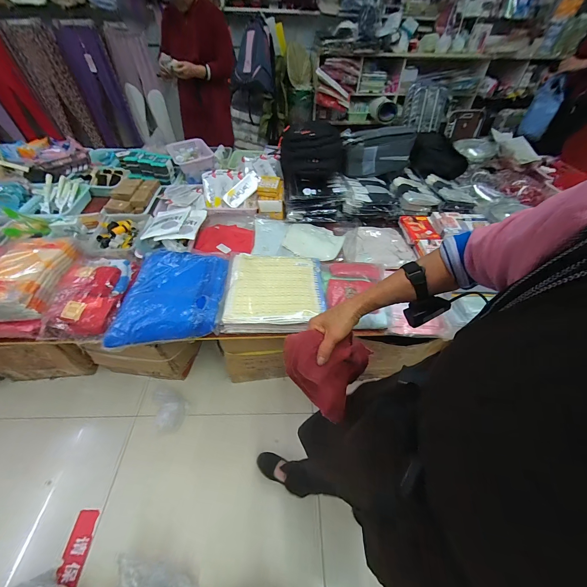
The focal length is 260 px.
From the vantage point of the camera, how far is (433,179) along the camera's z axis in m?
1.365

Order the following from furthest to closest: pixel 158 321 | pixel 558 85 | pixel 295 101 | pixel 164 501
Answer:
pixel 295 101 → pixel 558 85 → pixel 164 501 → pixel 158 321

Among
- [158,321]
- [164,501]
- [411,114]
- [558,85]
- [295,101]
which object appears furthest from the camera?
[295,101]

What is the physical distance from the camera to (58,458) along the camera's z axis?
1218 millimetres

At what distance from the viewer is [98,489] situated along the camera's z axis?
1.092 metres

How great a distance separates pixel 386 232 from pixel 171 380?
1.339m

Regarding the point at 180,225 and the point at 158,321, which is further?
the point at 180,225

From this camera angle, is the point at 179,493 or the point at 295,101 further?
the point at 295,101

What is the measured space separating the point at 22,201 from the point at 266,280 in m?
1.384

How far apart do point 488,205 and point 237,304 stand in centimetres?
136.2

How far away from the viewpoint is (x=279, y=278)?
1.016 meters

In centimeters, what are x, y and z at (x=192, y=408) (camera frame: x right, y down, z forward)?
(-47.0, 53.7, 121.4)

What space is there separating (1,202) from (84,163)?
468 mm

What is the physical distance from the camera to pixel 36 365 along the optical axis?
118.4cm

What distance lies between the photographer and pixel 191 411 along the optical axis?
3.955 ft

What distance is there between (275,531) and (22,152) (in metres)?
2.683

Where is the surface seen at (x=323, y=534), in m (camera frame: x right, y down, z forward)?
(0.135, 1.089, 1.177)

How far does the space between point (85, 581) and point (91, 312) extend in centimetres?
85.2

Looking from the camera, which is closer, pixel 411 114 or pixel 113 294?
pixel 113 294

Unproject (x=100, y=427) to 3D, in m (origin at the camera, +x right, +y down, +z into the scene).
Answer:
(-0.897, 0.622, 1.207)

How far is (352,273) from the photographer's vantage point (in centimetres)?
102.5

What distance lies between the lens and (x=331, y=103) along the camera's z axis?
2.280 metres

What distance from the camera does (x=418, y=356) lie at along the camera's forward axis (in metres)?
1.028
